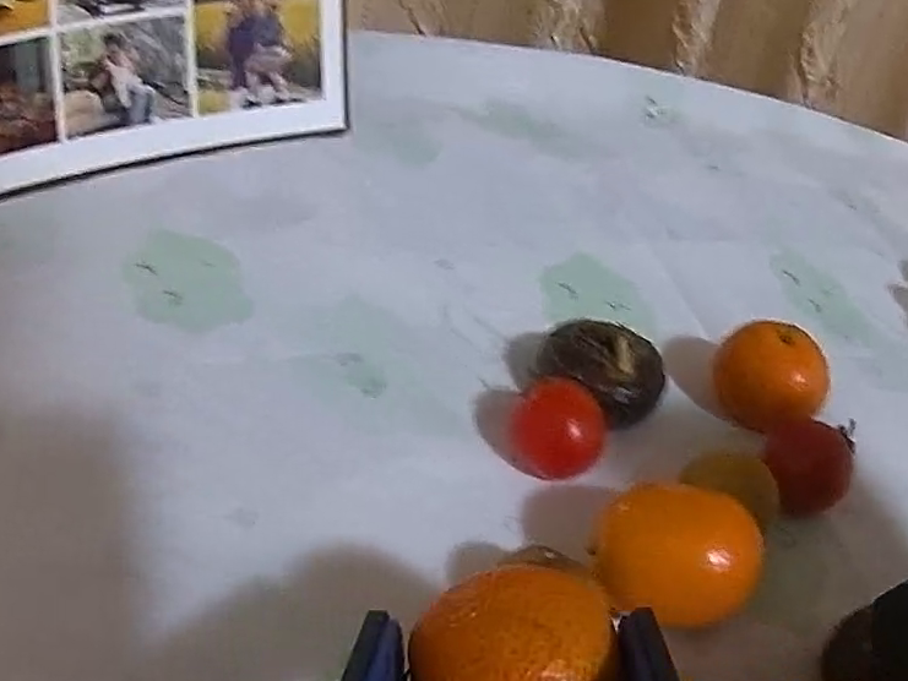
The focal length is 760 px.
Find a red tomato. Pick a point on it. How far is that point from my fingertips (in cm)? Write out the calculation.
Where the fingertips would meet: pixel (507, 635), depth ≈ 13.1 cm
Red tomato: pixel (554, 423), depth ≈ 20.3 cm
Ahead = object depth - fingertip depth = 20.3 - 13.1 = 7.2 cm
Right of the fingertips ≈ 1.2 cm
Down from the fingertips ≈ -3.9 cm
Distance = sqrt(ahead^2 + right^2 + down^2) = sqrt(7.2^2 + 1.2^2 + (-3.9)^2) = 8.3 cm
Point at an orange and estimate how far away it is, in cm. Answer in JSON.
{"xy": [514, 660], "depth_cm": 10.5}
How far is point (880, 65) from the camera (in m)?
0.79
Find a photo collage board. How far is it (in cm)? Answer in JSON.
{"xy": [43, 36], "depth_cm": 25.2}
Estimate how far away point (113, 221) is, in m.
0.27
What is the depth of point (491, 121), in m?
0.41
